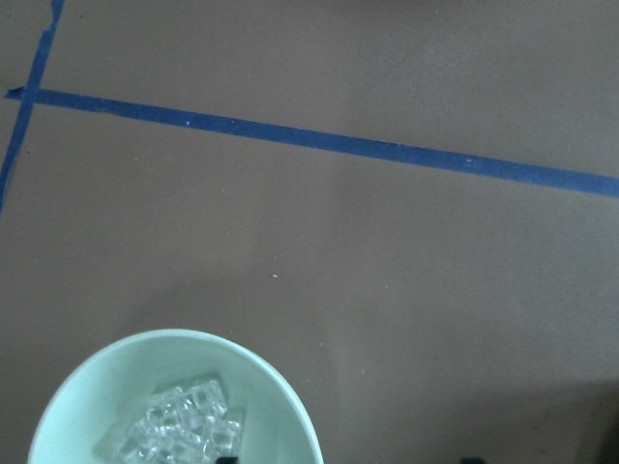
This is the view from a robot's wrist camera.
1. How far off is pixel (93, 163) from whoever took this picture?
30.5 centimetres
2. How far off is pixel (125, 204) from whoever took this picture?
30.1 centimetres
3. How far off is pixel (236, 246) from whoever took this picture?
29.3 centimetres
4. How far off is pixel (313, 386) from whoever took this picture?
28.0 centimetres
5. How far off is pixel (314, 360) from whoever took this picture?
28.1 centimetres
6. How far off is pixel (11, 117) from whoever took this picture?
31.3 centimetres
7. the depth at pixel (513, 364)?
27.0 centimetres
8. Could you tell me how far apart pixel (125, 204) and pixel (513, 364) really are?
26.8 centimetres
